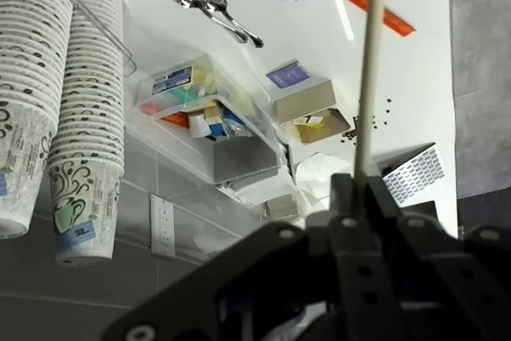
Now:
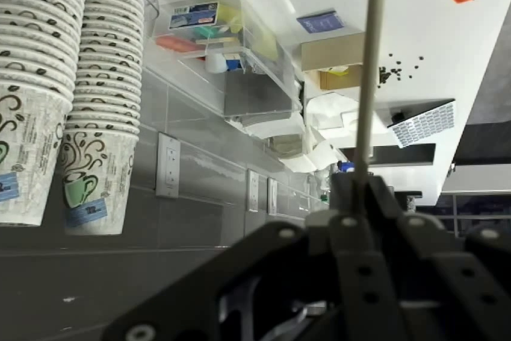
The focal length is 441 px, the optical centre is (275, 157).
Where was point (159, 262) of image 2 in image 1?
hidden
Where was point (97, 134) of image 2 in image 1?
[83, 161]
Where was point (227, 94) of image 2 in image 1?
[216, 162]
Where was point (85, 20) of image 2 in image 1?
[70, 67]
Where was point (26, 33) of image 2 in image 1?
[15, 62]
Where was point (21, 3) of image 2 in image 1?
[11, 40]
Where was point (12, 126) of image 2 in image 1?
[1, 134]
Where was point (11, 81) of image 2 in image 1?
[1, 98]
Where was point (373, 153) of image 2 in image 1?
hidden
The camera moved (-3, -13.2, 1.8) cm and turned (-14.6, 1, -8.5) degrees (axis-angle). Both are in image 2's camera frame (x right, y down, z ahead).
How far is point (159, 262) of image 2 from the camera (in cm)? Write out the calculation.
Same point in image 1: hidden, so can't triangulate
Estimated depth ≈ 77.2 cm
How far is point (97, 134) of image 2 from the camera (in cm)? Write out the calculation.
Same point in image 1: (83, 161)
Lens distortion: small
With the camera's turn undone = (83, 161) rotated by (14.6, -1, 8.5) degrees = (76, 15)
Shift in y = 15 - 134 = -119 px
Pixels from centre = 15 - 157 = -142 px
Depth = (focal length * move down - pixels from centre * move ahead) / shift = (441 * (-13.2) - (-142) * 1.8) / (-119) = (-5821.2 - (-255.6)) / (-119) = -5565.6 / (-119) = 46.8 cm
